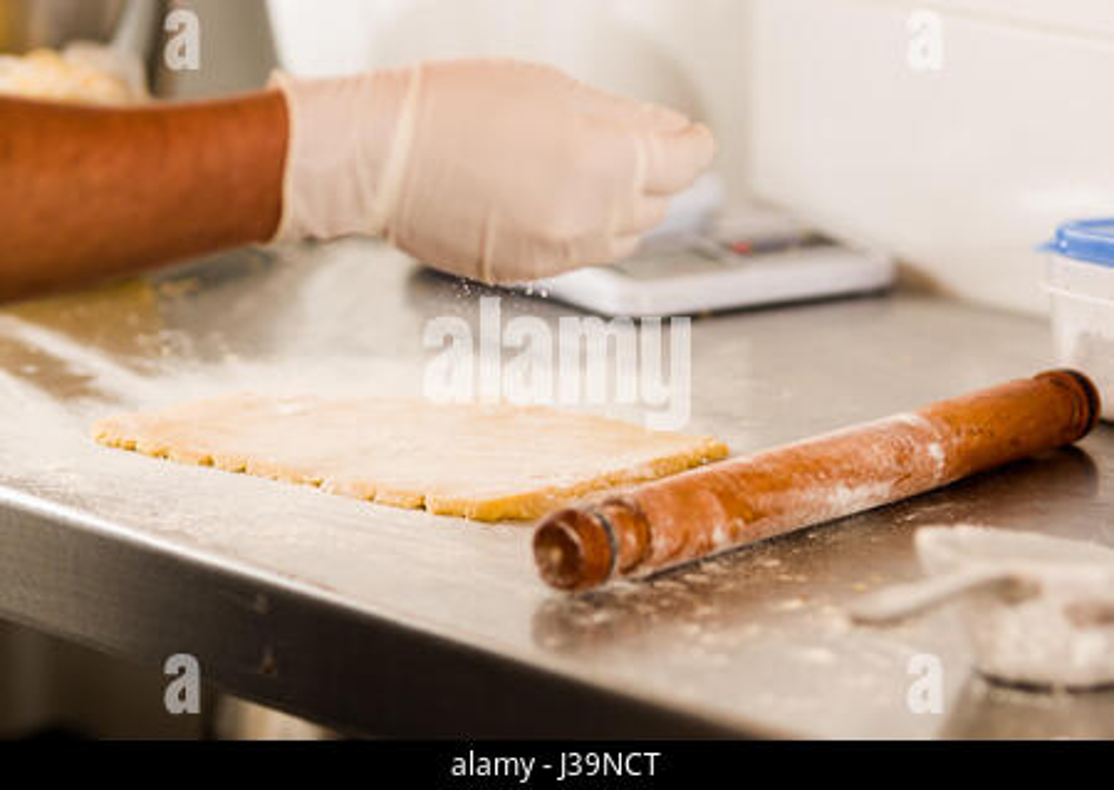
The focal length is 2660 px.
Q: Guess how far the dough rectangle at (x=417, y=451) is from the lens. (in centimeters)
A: 121 cm.
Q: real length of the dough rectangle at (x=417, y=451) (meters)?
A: 0.29 m.
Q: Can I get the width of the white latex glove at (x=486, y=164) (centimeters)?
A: 10 cm.
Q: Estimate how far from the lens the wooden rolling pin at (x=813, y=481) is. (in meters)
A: 1.09 m.
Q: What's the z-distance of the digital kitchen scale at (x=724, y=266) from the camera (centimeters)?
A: 155 cm.
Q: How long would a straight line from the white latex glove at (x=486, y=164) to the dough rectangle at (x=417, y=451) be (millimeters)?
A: 145 mm.
